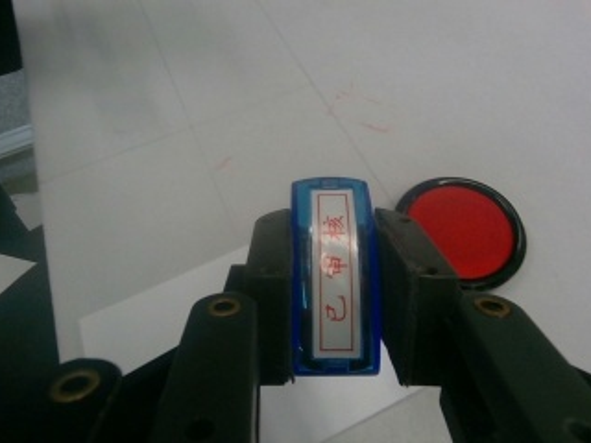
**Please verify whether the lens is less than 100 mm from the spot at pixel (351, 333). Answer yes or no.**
yes

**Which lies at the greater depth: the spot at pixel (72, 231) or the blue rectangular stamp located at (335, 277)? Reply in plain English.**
Seen from the camera, of the spot at pixel (72, 231) and the blue rectangular stamp located at (335, 277) the further one is the spot at pixel (72, 231).

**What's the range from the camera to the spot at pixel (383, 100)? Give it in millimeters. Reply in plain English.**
The camera is separated from the spot at pixel (383, 100) by 279 mm.

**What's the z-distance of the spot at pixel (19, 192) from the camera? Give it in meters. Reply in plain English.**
The distance between the lens and the spot at pixel (19, 192) is 1.096 m.

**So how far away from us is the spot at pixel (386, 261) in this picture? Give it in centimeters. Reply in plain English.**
The spot at pixel (386, 261) appears at a camera distance of 8.6 cm.

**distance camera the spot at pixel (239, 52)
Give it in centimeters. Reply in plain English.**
In this image, the depth of the spot at pixel (239, 52) is roughly 31.3 cm.

